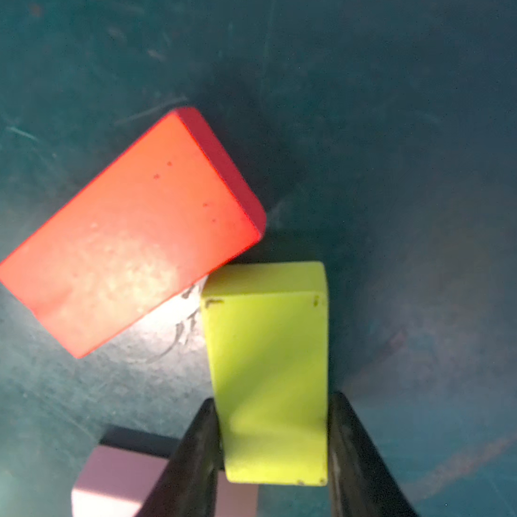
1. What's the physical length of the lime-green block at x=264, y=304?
~2.4 inches
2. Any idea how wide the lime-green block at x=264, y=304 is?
~1.1 inches
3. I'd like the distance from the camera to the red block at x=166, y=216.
~2.6 inches
